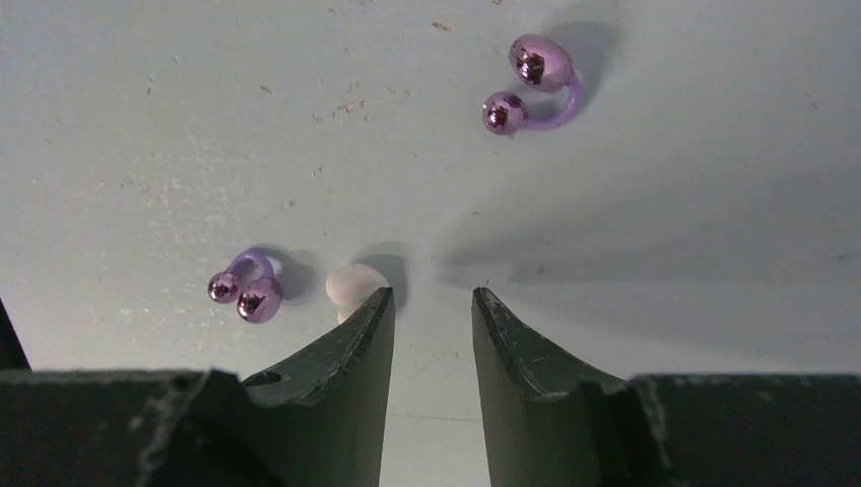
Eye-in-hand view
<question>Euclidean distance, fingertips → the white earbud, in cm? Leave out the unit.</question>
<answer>3.6</answer>
